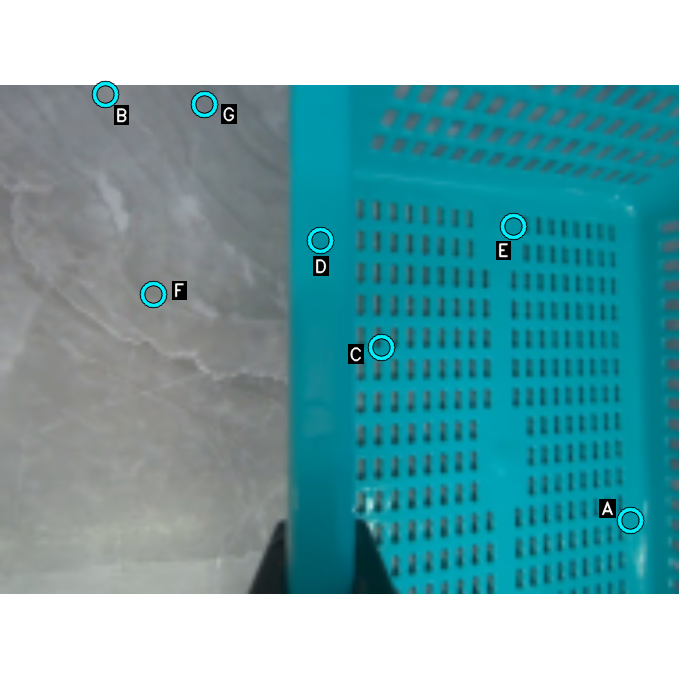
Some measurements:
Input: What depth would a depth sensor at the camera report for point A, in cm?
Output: 23.1
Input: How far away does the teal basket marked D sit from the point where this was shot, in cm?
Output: 7.1
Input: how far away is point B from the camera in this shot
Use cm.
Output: 15.5
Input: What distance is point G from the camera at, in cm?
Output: 16.7
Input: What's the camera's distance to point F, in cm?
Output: 15.9
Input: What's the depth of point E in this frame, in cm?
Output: 20.9
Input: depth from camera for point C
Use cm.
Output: 18.4
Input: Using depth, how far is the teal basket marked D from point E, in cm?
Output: 17.7
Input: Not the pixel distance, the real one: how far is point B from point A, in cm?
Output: 35.3
